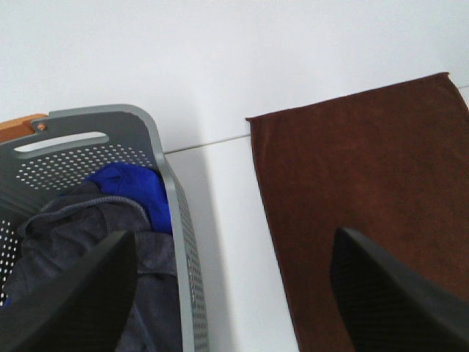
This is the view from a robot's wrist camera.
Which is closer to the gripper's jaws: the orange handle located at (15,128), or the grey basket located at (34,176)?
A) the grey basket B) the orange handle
B
